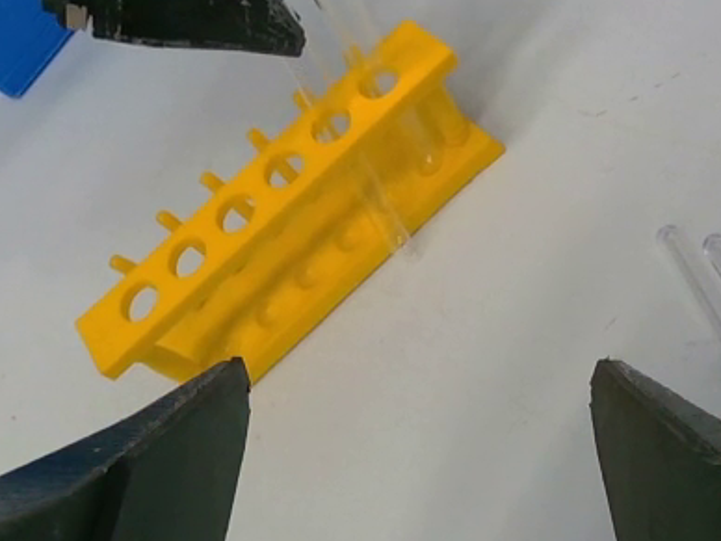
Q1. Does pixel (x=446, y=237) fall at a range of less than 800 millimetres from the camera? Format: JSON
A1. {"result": true}

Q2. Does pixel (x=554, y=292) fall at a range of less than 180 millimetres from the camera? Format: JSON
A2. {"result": false}

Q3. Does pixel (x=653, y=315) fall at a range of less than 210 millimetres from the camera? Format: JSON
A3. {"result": false}

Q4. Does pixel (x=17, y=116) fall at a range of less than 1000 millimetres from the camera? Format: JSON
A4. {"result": true}

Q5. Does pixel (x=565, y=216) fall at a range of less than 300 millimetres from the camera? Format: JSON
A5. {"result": false}

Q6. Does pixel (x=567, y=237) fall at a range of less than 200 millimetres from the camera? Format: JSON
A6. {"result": false}

